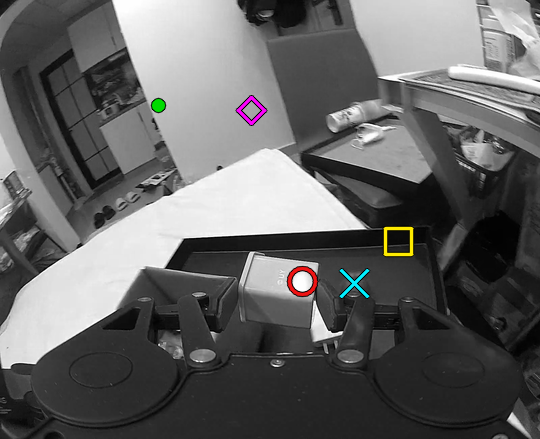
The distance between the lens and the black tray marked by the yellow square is 13.3 inches.
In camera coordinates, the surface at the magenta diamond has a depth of 62.2 inches.
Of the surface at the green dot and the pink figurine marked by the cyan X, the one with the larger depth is the surface at the green dot.
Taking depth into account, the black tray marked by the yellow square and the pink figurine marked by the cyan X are 4.5 inches apart.
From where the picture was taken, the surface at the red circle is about 5.0 inches away.
